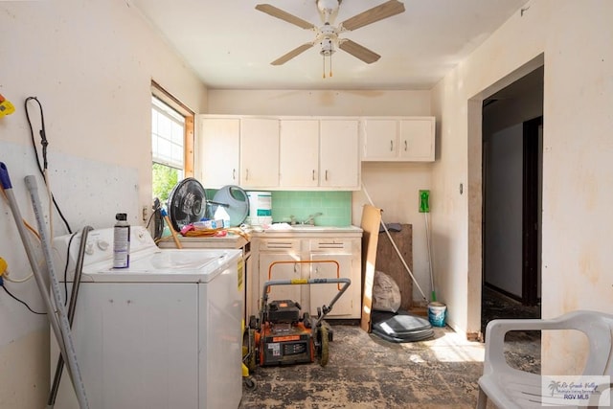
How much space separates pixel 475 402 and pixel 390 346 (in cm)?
81

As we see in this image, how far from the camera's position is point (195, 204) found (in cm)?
255

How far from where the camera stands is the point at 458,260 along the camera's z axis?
9.46 feet

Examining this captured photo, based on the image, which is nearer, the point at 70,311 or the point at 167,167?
the point at 70,311

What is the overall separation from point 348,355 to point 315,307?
0.68 m

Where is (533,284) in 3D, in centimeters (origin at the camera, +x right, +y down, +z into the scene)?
(262, 92, 353)

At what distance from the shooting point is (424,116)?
11.3 ft

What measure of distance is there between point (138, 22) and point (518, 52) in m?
2.57

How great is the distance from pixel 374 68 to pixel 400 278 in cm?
223

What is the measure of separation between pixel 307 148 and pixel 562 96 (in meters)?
2.14

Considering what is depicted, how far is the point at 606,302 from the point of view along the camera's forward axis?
4.56ft

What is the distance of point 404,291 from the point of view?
342 centimetres

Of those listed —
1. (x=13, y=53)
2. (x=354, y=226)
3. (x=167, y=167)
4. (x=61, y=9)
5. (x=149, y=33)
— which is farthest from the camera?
(x=354, y=226)

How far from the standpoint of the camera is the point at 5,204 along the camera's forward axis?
1.15m

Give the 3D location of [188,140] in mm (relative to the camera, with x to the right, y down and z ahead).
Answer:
(-1240, -673, 3195)

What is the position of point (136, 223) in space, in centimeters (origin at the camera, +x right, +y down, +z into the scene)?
(-114, 13, 204)

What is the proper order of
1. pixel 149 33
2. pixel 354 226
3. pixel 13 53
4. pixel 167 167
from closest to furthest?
pixel 13 53, pixel 149 33, pixel 167 167, pixel 354 226

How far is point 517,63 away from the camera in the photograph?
6.74 feet

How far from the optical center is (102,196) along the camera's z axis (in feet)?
5.61

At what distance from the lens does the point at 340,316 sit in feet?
9.91

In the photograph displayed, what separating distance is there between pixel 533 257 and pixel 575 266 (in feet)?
7.68

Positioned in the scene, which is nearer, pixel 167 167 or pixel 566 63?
pixel 566 63

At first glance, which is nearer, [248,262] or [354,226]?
[248,262]
